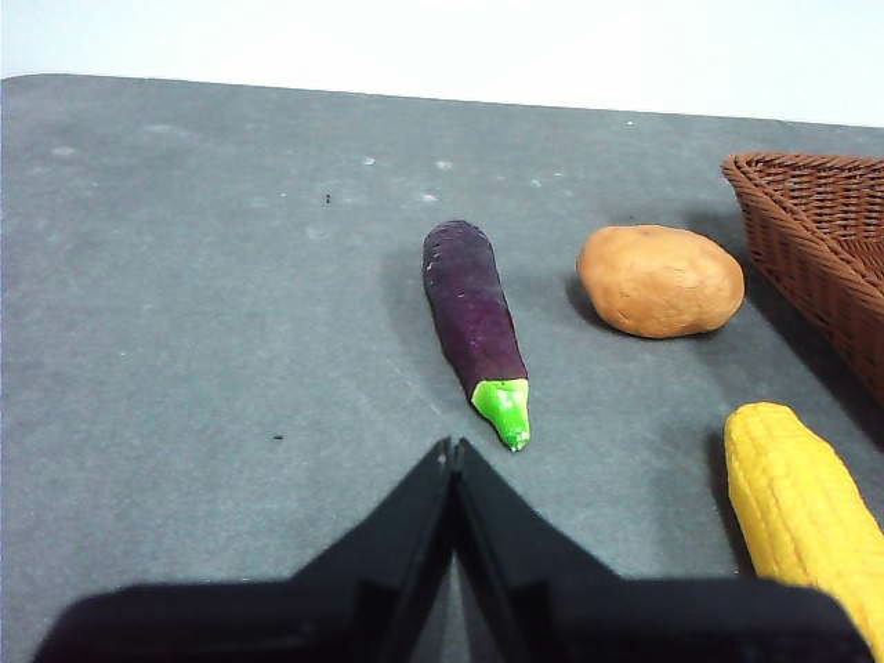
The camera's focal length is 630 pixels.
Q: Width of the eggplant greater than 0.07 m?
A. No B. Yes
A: A
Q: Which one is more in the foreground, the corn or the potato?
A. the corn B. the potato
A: A
